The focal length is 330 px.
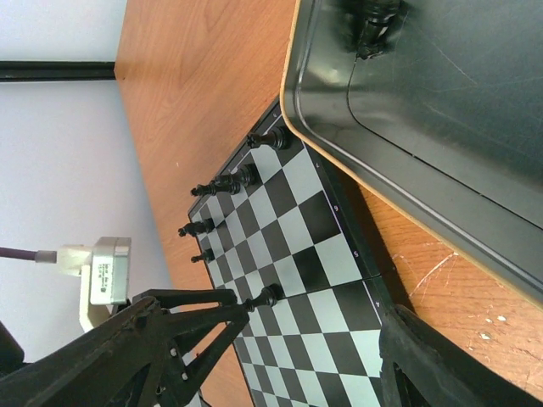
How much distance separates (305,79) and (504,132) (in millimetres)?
96

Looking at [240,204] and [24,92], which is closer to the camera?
[240,204]

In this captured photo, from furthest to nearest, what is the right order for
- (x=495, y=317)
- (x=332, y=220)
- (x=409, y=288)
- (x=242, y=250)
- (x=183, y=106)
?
(x=183, y=106)
(x=242, y=250)
(x=332, y=220)
(x=409, y=288)
(x=495, y=317)

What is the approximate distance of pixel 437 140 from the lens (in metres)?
0.17

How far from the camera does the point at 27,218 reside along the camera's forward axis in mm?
618

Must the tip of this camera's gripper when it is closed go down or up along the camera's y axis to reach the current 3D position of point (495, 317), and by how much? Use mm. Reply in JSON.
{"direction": "down", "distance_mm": 25}

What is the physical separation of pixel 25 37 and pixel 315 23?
66.8 centimetres

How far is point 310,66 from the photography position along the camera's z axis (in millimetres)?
173

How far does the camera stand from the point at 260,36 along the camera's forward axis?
0.884ft

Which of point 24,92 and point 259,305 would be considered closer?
point 259,305

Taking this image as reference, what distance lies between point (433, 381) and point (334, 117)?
0.15 metres

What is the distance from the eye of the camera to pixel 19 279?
23.27 inches

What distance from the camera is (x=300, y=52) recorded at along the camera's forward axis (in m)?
0.17

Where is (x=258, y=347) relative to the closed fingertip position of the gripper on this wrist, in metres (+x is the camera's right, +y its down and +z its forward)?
(-0.015, 0.124, 0.261)

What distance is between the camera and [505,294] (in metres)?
0.16

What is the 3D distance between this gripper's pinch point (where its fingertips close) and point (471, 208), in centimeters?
9.9

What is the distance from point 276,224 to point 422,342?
0.691ft

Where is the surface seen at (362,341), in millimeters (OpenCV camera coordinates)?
(61, 94, 222)

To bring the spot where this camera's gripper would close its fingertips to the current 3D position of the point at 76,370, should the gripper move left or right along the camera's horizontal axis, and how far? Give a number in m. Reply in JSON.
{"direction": "left", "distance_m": 0.034}

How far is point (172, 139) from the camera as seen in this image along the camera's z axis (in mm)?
490

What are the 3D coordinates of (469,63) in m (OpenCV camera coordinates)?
(0.089, -0.062, 0.147)

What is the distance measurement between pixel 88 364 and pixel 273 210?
0.731 feet

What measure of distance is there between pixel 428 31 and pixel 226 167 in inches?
8.51

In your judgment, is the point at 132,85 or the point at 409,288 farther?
the point at 132,85

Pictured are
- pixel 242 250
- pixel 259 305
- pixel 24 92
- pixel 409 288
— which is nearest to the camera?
pixel 409 288

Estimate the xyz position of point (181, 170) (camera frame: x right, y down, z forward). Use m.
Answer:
(-0.130, -0.045, 0.483)

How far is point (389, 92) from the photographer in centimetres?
18.2
